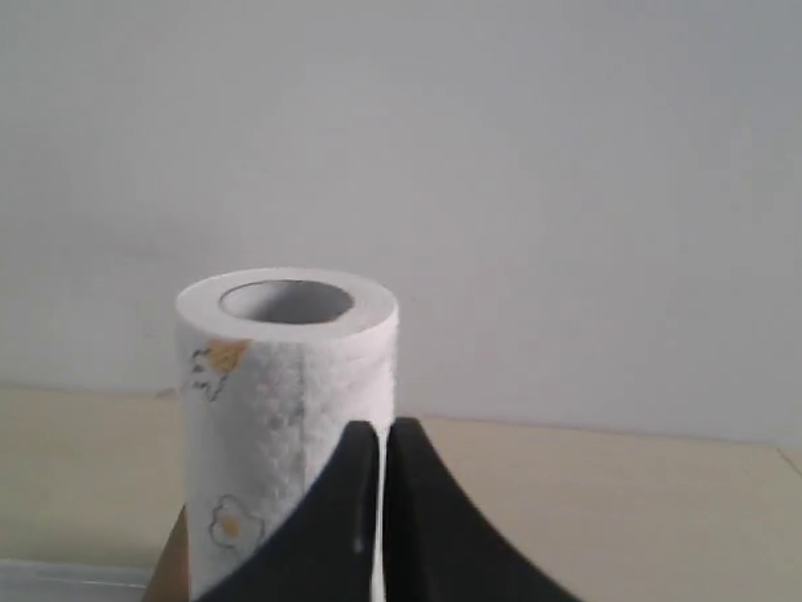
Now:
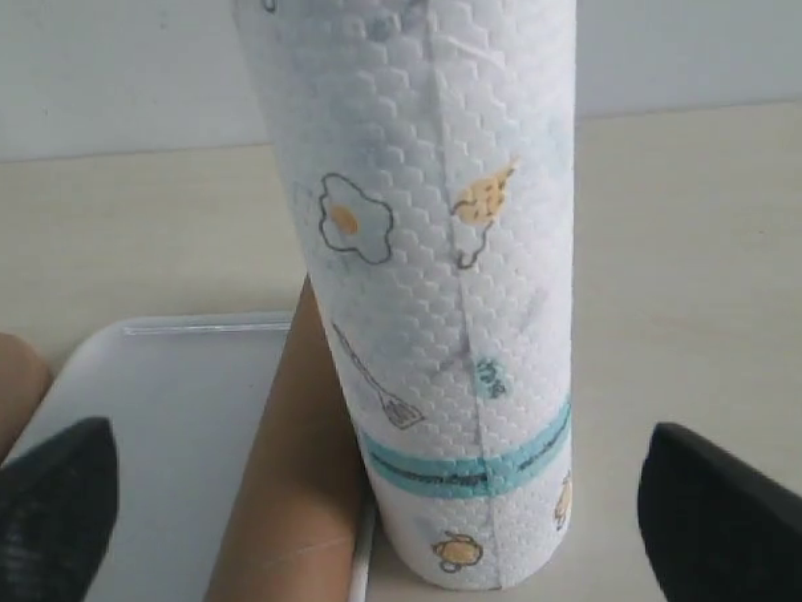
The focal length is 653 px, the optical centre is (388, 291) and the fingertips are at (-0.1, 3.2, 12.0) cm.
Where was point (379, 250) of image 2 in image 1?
[249, 550]
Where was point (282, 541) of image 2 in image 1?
out of view
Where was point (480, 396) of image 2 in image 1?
out of view
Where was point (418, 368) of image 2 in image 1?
out of view
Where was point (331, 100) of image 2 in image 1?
[237, 454]
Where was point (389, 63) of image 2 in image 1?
[278, 440]
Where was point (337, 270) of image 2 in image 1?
[216, 561]
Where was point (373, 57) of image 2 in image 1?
[269, 437]
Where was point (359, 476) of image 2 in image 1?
out of view
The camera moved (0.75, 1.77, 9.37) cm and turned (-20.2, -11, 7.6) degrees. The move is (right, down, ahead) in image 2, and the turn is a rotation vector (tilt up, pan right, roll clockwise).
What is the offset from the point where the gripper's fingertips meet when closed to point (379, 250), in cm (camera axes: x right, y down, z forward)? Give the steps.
In image 1: (249, 550)
Lens distortion: small
Corrected for the turn = (249, 550) rotated by (20.2, 11, -7.6) degrees = (400, 312)
Shift in y = 312 - 250 = 62 px
Pixels from centre = 312 - 291 = 21 px
Depth = (focal length · move down - pixels from centre · move ahead) / shift = (653 · 1.77 - 21 · 9.37) / 62 = (1155.81 - 196.77) / 62 = 959.04 / 62 = 15.5 cm
Right of the camera = (x - centre x) · depth / focal length = (379 - 388) · 15.5 / 653 = -0.2 cm
Down from the camera = (y - centre y) · depth / focal length = (250 - 291) · 15.5 / 653 = -1.0 cm
Offset = (right, down, depth) - fingertips = (-0.2, -1.0, 15.5) - (-0.1, 3.2, 12.0) = (-0.1, -4.2, 3.5) cm
Between the fingers? no
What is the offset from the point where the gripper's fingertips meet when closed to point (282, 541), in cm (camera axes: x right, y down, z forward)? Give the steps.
In image 1: out of view, so can't triangulate
Depth by eye ≈ 23.5 cm
Right of the camera = (x - centre x) · depth / focal length = (282 - 388) · 23.5 / 653 = -3.8 cm
Down from the camera = (y - centre y) · depth / focal length = (541 - 291) · 23.5 / 653 = 9.0 cm
Offset = (right, down, depth) - fingertips = (-3.8, 9.0, 23.5) - (-0.1, 3.2, 12.0) = (-3.7, 5.8, 11.5) cm
Between the fingers? no
